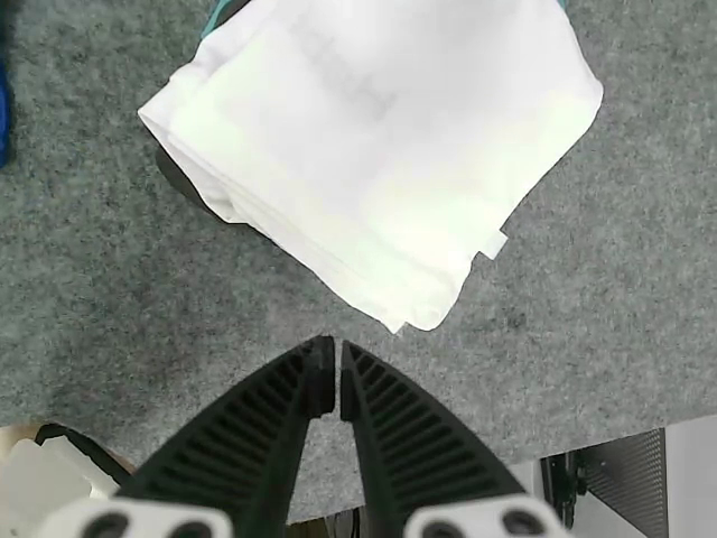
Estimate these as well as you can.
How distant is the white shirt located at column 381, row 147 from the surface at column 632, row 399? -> 274 millimetres.
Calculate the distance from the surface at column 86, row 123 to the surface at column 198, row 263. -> 81 millimetres.
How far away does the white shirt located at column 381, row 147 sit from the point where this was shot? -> 206 millimetres.
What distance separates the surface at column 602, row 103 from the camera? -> 304 millimetres.
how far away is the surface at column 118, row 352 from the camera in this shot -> 257 millimetres.
